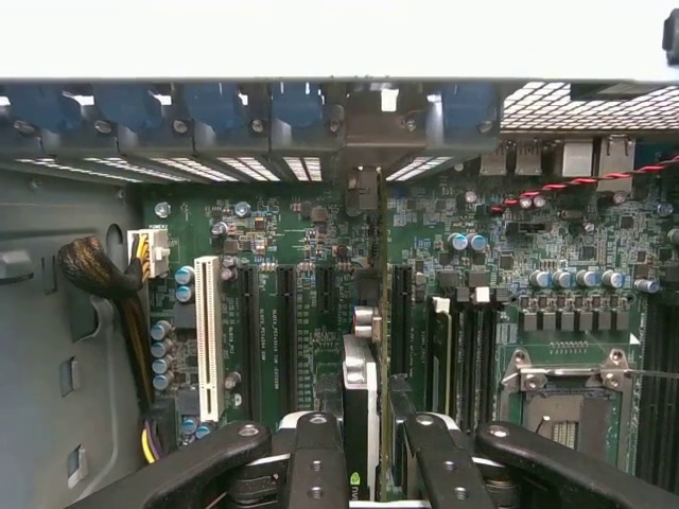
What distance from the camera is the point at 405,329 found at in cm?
22.4

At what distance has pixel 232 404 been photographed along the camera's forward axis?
0.752ft

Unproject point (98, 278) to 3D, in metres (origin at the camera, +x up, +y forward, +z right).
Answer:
(-0.007, 0.156, -0.090)

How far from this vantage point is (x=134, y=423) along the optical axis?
221 mm

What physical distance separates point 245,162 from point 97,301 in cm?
9.6

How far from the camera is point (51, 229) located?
15.7cm

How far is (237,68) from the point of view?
0.070 m

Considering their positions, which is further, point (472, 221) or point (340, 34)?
point (472, 221)

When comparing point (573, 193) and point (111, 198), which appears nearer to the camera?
point (111, 198)

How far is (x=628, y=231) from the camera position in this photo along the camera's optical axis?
0.227m

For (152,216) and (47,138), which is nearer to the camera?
(47,138)

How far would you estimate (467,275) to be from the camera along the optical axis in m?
0.223

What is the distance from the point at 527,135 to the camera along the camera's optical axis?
19.1cm

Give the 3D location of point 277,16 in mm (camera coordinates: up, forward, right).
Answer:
(41, 69, -10)

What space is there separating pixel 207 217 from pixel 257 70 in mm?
160

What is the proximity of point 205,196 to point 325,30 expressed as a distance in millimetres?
164

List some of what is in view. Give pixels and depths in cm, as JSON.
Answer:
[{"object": "green motherboard", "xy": [307, 265], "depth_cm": 22.4}]
